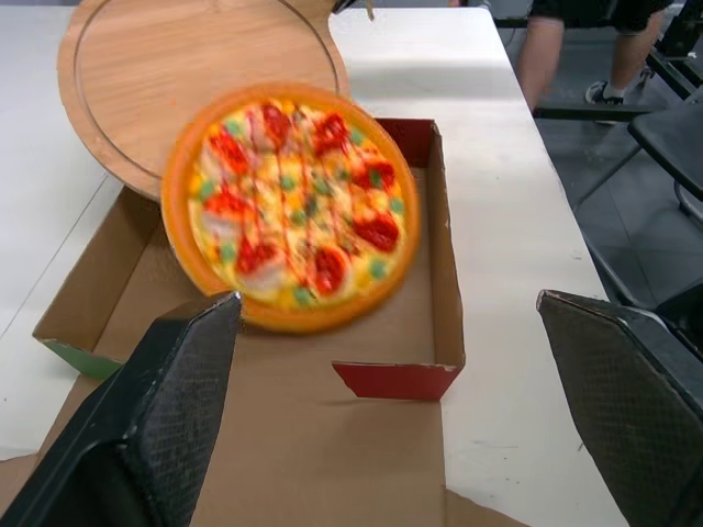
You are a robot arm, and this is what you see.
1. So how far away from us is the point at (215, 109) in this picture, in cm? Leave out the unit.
26.9
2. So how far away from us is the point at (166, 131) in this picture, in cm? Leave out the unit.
28.8
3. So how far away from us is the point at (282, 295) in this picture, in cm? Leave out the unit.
25.3
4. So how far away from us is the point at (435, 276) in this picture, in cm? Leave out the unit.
28.3
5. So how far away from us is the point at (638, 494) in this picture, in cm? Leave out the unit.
6.7
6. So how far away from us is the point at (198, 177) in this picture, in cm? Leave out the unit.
26.2
